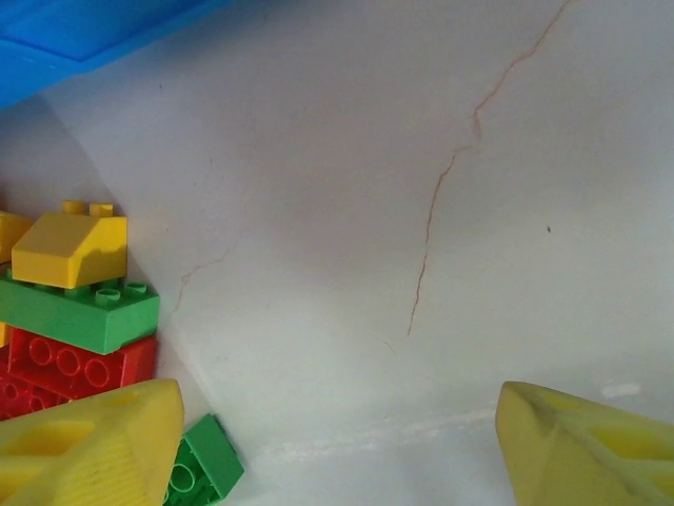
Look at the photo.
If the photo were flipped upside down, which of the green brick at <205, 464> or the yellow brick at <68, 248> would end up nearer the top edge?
the green brick
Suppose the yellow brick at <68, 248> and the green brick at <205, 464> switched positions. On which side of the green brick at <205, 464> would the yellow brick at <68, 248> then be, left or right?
right
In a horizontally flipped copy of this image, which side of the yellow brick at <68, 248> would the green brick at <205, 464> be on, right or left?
left
